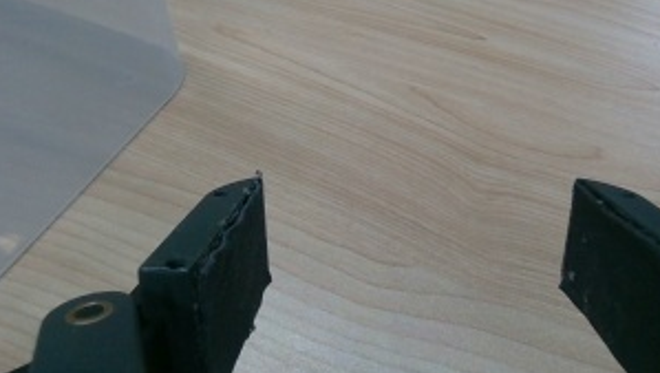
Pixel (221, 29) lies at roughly twenty-seven centimetres from the camera.
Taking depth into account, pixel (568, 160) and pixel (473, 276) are eight centimetres apart.
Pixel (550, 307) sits eighteen centimetres from the camera.
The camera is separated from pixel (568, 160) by twenty-two centimetres.
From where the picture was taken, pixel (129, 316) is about seven centimetres away.
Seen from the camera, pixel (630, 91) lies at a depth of twenty-four centimetres.
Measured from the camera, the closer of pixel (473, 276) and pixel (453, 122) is pixel (473, 276).
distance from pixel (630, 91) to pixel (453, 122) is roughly ten centimetres
